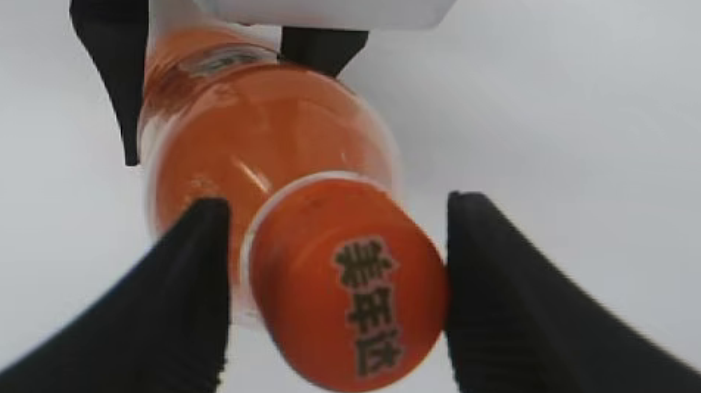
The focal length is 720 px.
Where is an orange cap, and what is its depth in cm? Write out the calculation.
Pixel: (349, 283)
Edges: (293, 191), (403, 376)
Apparent span = sqrt((403 - 293)^2 + (376 - 191)^2) = 215 px
True span ≈ 3.3 cm
Distance = focal length * true span / apparent span = 720 * 3.3 / 215 = 11.1 cm
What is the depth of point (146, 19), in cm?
24.6
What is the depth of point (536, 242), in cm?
39.9
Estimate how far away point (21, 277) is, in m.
0.327
